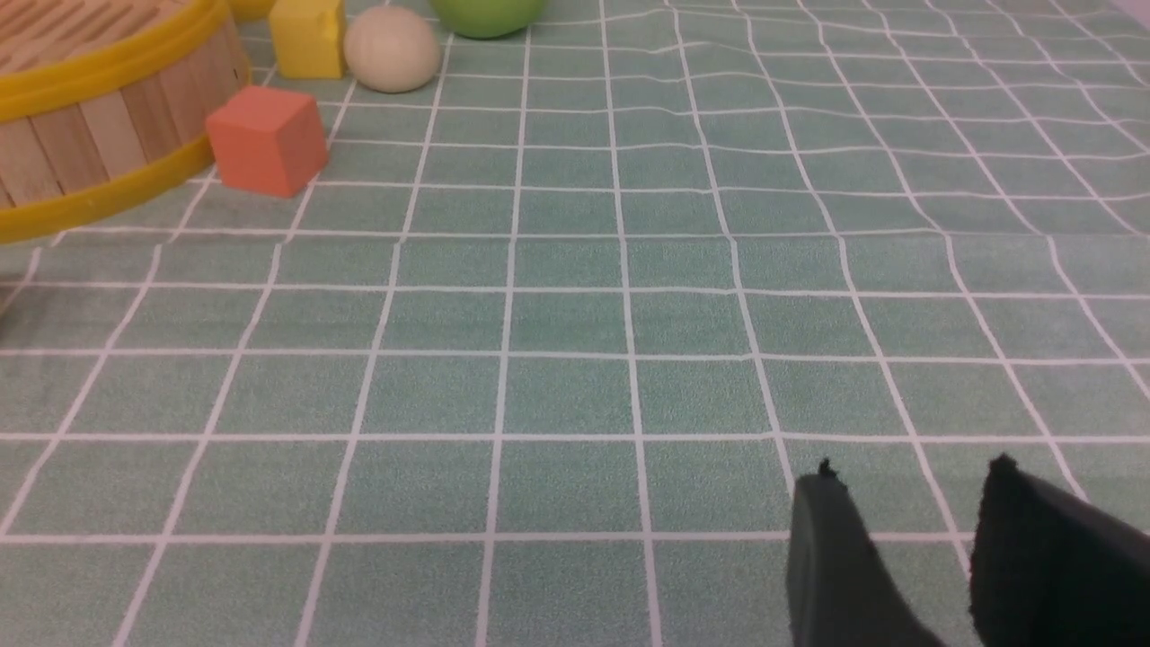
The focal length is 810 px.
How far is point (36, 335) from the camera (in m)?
0.310
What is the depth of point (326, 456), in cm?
26.4
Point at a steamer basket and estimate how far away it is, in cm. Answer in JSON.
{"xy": [121, 68], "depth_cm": 34.4}
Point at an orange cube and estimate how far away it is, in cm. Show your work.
Pixel: (265, 128)
Edge pixels: (258, 192), (276, 89)
Apparent size = √((276 - 258)² + (192 - 89)²) = 105 px
Actual size ≈ 4.9 cm
Distance from the camera = focal length · actual size / apparent size = 810 · 4.9 / 105 = 37.8 cm
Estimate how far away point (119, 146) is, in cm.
35.5
